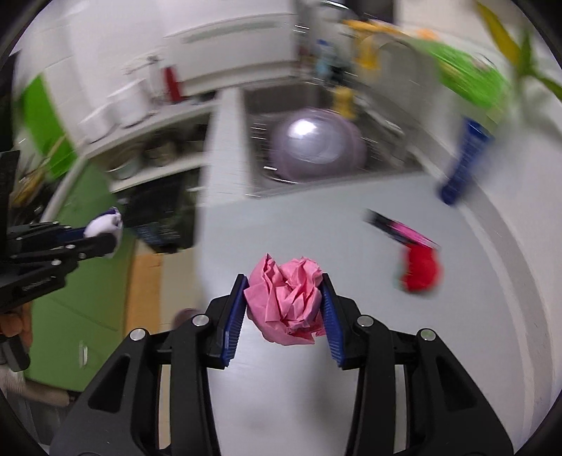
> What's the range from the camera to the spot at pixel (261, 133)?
about 555 mm
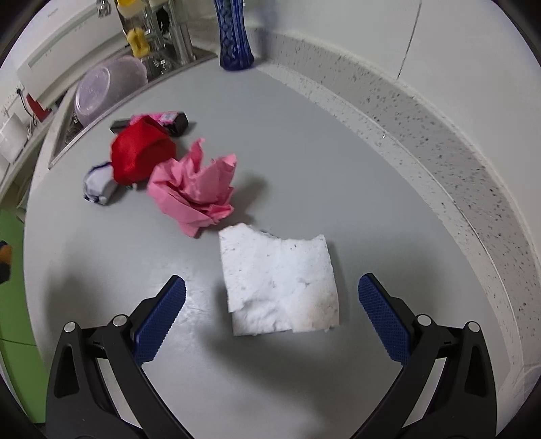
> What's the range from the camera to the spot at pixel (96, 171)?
about 153 mm
